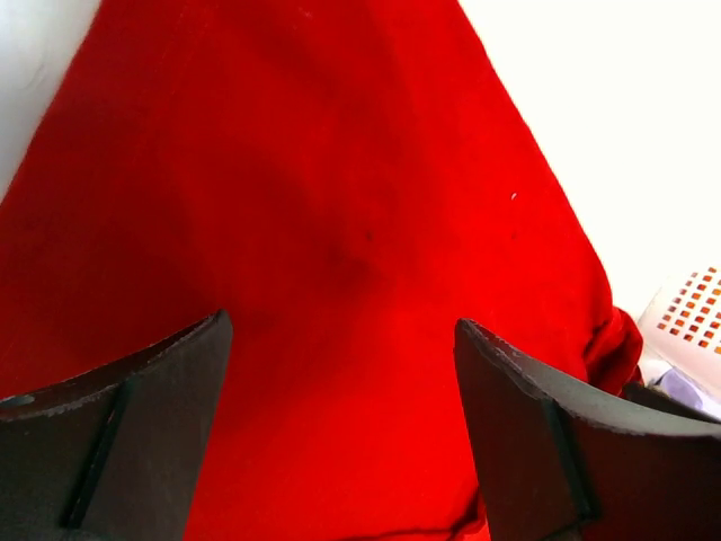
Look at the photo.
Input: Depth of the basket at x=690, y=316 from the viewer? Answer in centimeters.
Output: About 44.1 centimeters.
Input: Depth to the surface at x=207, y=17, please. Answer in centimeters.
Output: I'd estimate 11.5 centimeters.
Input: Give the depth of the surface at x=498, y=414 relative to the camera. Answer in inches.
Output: 4.0 inches, roughly.
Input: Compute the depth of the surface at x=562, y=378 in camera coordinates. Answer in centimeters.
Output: The camera is 9.3 centimeters from the surface at x=562, y=378.
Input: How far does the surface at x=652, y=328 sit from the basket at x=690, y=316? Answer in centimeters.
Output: That's roughly 3.6 centimeters.
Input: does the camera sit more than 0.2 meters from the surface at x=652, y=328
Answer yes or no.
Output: yes
